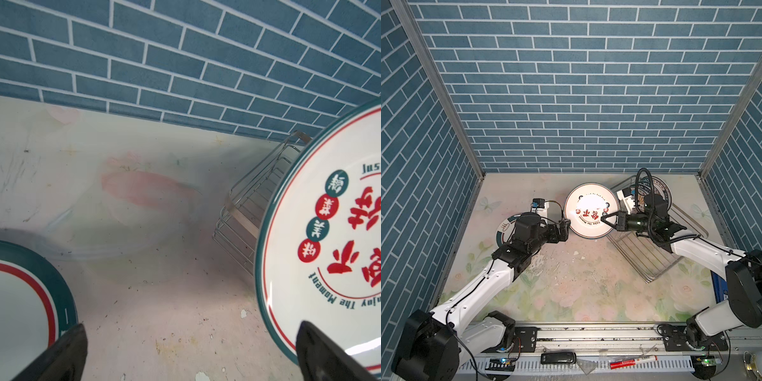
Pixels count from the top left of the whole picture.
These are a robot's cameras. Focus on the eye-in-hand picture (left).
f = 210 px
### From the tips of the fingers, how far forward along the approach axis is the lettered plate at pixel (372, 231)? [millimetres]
72 mm

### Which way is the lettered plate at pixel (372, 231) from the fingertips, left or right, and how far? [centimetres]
right by 13.7 cm

